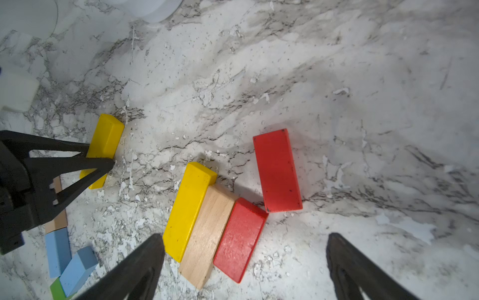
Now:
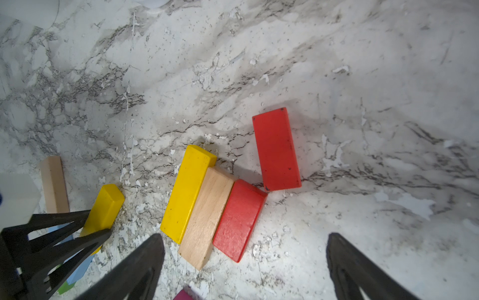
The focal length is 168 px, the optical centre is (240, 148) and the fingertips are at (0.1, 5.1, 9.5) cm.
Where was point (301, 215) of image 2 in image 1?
[302, 235]
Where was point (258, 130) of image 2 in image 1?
[259, 151]
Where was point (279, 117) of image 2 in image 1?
[280, 138]
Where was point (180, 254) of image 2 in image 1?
[180, 272]
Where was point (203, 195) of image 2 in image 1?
[203, 214]
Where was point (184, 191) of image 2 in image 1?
[184, 209]
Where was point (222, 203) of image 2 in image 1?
[223, 223]
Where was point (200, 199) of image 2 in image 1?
[200, 218]
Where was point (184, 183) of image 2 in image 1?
[185, 201]
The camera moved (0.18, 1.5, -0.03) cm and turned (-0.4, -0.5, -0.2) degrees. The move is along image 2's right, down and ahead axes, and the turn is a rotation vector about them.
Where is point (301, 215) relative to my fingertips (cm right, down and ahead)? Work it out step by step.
Match in image 1: (302, 235)
Lens distortion: small
With the camera's turn undone = (302, 235) rotated by (0.4, 0.5, 0.2) degrees = (303, 234)
Disparity in y = 234 - 215 = 19 px
Pixels from centre = 234 - 148 = 86 px
Depth = (focal length * move down - pixels from centre * move ahead) / disparity = (168 * 1.5 - 86 * (-0.03)) / 19 = (252 - (-2.58)) / 19 = 254.58 / 19 = 13.4 cm
Right of the camera ~ 4.9 cm
Down from the camera ~ 4.9 cm
From the fingertips = (right, down, depth) - fingertips = (4.9, 4.9, 13.4) - (0.1, 5.1, 9.5) = (4.8, -0.2, 3.9) cm
Is that point where the fingertips would close? no
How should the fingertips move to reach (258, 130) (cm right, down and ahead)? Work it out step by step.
Match in image 1: (259, 151)
Lens distortion: small, but non-square pixels can throw off triangulation
Depth by eye ~ 14.3 cm
Right of the camera = (x - centre x) * depth / focal length = (258 - 240) * 14.3 / 168 = 1.5 cm
Down from the camera = (y - centre y) * depth / focal length = (130 - 148) * 14.3 / 168 = -1.5 cm
From the fingertips = (right, down, depth) - fingertips = (1.5, -1.5, 14.3) - (0.1, 5.1, 9.5) = (1.4, -6.6, 4.8) cm
Is that point where the fingertips would close? no
